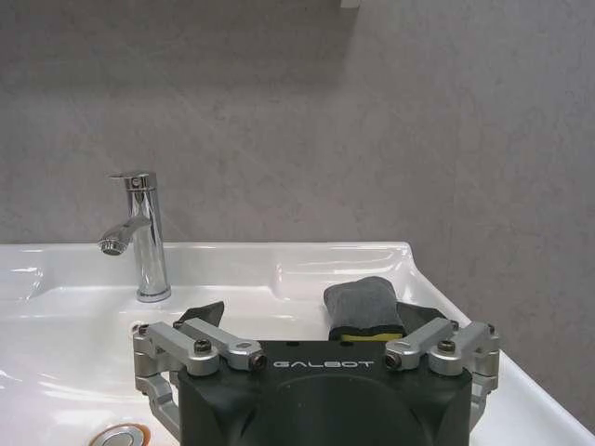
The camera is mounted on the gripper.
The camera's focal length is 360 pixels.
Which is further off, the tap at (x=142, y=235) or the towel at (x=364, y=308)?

the tap

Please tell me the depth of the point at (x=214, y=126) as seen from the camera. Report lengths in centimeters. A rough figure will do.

roughly 57 cm

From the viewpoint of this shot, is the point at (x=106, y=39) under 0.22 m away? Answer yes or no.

no

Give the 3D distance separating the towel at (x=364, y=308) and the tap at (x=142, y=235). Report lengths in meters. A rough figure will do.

roughly 0.32 m

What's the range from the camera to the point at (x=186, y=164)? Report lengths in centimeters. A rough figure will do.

roughly 58 cm

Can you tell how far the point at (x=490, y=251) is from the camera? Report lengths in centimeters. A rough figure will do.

roughly 61 cm

